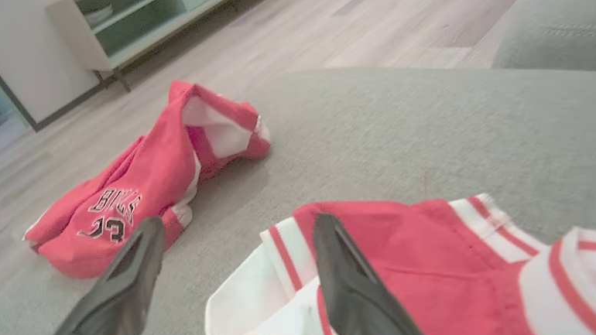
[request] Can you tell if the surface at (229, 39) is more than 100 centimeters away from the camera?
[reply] Yes
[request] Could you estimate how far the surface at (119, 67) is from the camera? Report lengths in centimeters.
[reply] 190 centimeters
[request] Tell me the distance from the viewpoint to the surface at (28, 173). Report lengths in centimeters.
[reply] 150 centimeters
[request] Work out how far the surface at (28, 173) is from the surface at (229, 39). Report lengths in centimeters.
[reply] 120 centimeters
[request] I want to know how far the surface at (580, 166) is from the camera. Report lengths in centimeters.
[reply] 22 centimeters
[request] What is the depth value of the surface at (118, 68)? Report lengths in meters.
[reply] 1.89 meters
